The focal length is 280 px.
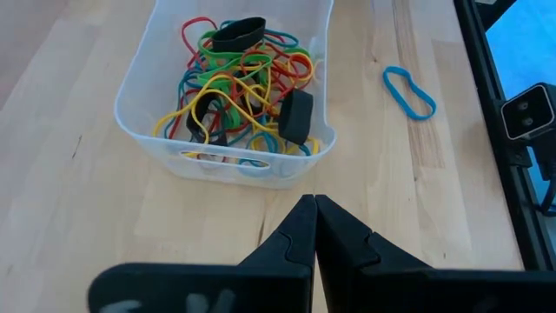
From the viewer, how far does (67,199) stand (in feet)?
0.71

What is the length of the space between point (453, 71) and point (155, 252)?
366 mm

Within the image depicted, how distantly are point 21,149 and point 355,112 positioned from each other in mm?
300

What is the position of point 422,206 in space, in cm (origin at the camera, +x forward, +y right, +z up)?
(25.2, 12.8, -4.2)

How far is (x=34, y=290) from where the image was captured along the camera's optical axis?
0.19m

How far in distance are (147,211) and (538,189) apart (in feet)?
1.18

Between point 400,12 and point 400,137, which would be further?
point 400,12

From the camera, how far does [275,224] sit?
23.0 cm

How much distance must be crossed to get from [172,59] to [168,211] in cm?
14.8

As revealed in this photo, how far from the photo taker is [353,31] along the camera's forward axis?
13.34 inches

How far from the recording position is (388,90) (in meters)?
0.31

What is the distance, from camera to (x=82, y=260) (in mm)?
201

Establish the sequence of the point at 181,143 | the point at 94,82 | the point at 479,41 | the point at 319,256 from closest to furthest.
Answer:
the point at 319,256
the point at 181,143
the point at 94,82
the point at 479,41

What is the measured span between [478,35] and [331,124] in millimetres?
259

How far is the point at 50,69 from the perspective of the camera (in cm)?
26.5

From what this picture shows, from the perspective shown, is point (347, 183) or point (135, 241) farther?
point (347, 183)

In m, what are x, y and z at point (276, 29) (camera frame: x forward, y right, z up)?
(0.322, -0.004, 0.149)

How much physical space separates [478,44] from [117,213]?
44.0 centimetres

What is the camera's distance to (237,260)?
0.703 feet

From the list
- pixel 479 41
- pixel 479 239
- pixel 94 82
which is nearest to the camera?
pixel 479 239

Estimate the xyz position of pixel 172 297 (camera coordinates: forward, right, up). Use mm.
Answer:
(36, -14, -18)

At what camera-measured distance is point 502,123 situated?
0.29 meters

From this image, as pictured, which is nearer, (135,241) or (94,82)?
(135,241)
